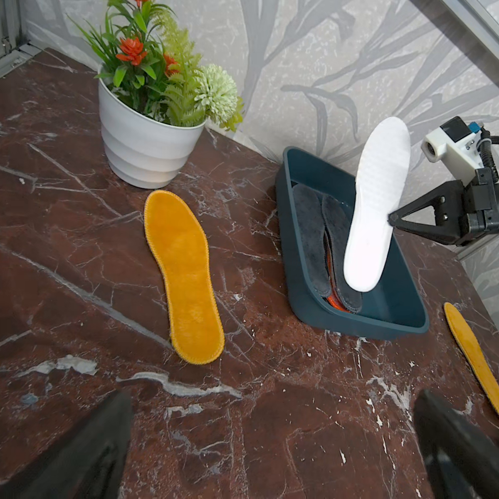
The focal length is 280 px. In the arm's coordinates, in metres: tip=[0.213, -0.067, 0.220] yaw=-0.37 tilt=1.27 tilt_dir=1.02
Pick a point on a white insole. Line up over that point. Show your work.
White insole: pixel (383, 167)
Where the gripper would land: (143, 477)
Offset right in the image ≈ 0.171 m
Offset up in the image ≈ 0.295 m
Image right, in the arm's axes = (cos(yaw), sin(yaw)) = (cos(-0.37), sin(-0.37)) = (0.932, -0.362)
Image up, in the arm's axes = (-sin(yaw), cos(yaw)) = (0.362, 0.932)
Move = offset right · image right + offset up · image up = 0.171 · (0.932, -0.362) + 0.295 · (0.362, 0.932) = (0.266, 0.213) m
Target = tip + move = (0.213, -0.067) + (0.266, 0.213) = (0.479, 0.146) m
Length of the move = √(0.266² + 0.213²) = 0.341 m
Already lined up (within 0.02 m)? 0.341 ≥ 0.02, so no
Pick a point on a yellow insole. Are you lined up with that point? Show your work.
Yellow insole: pixel (175, 236)
Where the gripper would land: (143, 477)
Offset right in the image ≈ -0.034 m (as if seen from straight overhead; perspective puts the point's pixel right of the landing spot)
Offset up in the image ≈ 0.240 m
Image right, in the arm's axes = (cos(yaw), sin(yaw)) = (cos(-0.37), sin(-0.37)) = (0.932, -0.362)
Image up, in the arm's axes = (-sin(yaw), cos(yaw)) = (0.362, 0.932)
Move = offset right · image right + offset up · image up = -0.034 · (0.932, -0.362) + 0.240 · (0.362, 0.932) = (0.055, 0.236) m
Target = tip + move = (0.213, -0.067) + (0.055, 0.236) = (0.268, 0.169) m
Length of the move = √(0.055² + 0.236²) = 0.242 m
Lined up (within 0.02 m)? 0.242 ≥ 0.02, so no
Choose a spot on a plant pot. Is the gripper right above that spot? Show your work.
Plant pot: pixel (148, 148)
Where the gripper would land: (143, 477)
Offset right in the image ≈ -0.099 m
Offset up in the image ≈ 0.286 m
Image right, in the arm's axes = (cos(yaw), sin(yaw)) = (cos(-0.37), sin(-0.37)) = (0.932, -0.362)
Image up, in the arm's axes = (-sin(yaw), cos(yaw)) = (0.362, 0.932)
Move = offset right · image right + offset up · image up = -0.099 · (0.932, -0.362) + 0.286 · (0.362, 0.932) = (0.011, 0.302) m
Target = tip + move = (0.213, -0.067) + (0.011, 0.302) = (0.224, 0.235) m
Length of the move = √(0.011² + 0.302²) = 0.302 m
Lined up (within 0.02 m)? 0.302 ≥ 0.02, so no
